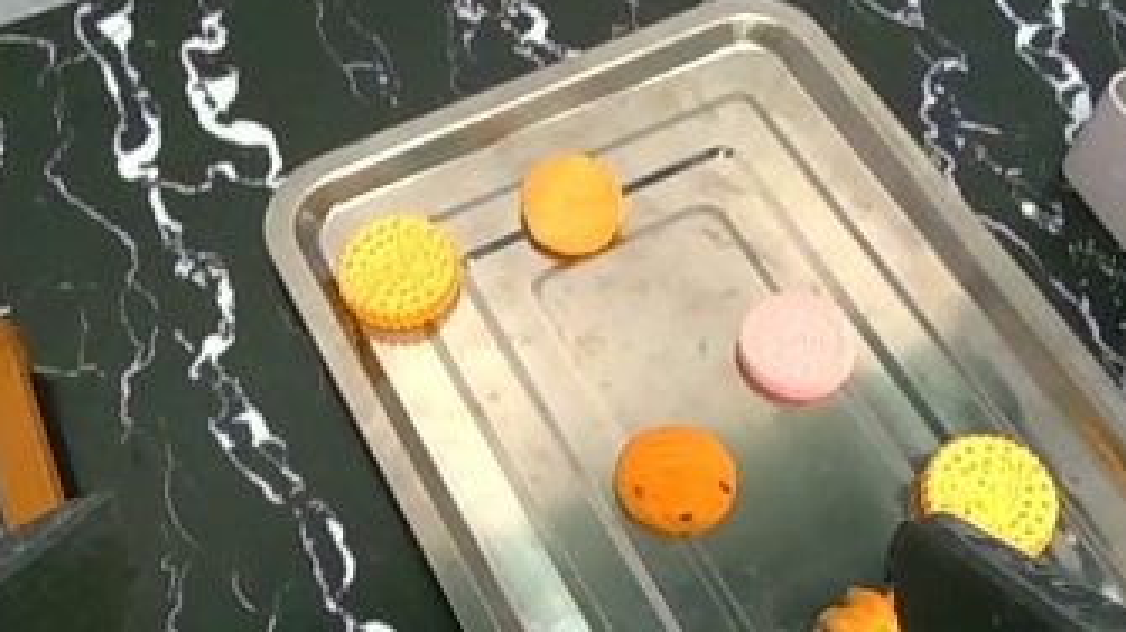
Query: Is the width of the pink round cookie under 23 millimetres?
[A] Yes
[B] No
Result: B
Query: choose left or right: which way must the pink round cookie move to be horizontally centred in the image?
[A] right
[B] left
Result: B
